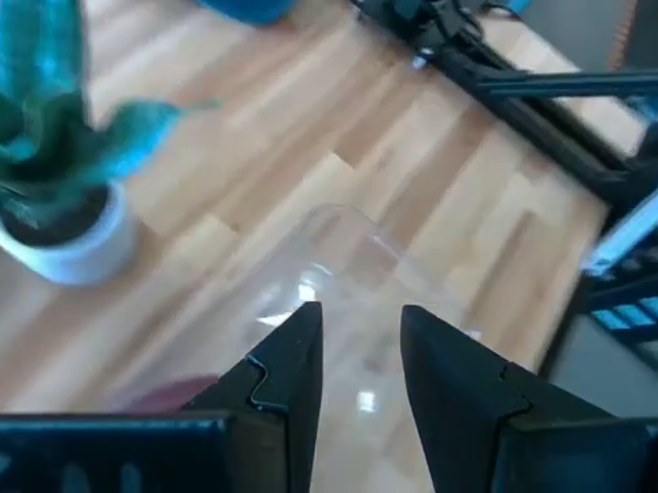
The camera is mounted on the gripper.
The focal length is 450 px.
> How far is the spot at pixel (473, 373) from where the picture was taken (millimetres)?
71 millimetres
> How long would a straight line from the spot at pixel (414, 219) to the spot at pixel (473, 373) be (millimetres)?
431 millimetres
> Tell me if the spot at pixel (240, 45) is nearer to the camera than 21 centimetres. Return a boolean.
False
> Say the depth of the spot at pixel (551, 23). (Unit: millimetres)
2138 millimetres
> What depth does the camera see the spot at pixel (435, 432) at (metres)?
0.083 metres
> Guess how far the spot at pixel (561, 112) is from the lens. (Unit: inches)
23.4 inches
